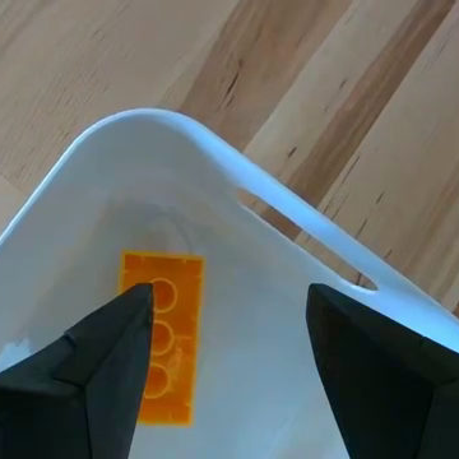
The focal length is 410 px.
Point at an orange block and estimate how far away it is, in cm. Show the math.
Position in the image: (172, 273)
Edges: (151, 424), (163, 254)
Size in the image = sqrt((163 - 151)^2 + (424 - 254)^2) = 170 px
Real size ≈ 6.2 cm
Distance = focal length * real size / size in the image = 410 * 6.2 / 170 = 15.0 cm
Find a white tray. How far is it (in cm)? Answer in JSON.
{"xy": [143, 182], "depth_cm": 18.7}
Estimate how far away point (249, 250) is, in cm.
19.2
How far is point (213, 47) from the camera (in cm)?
19.4
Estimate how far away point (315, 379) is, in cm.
19.3
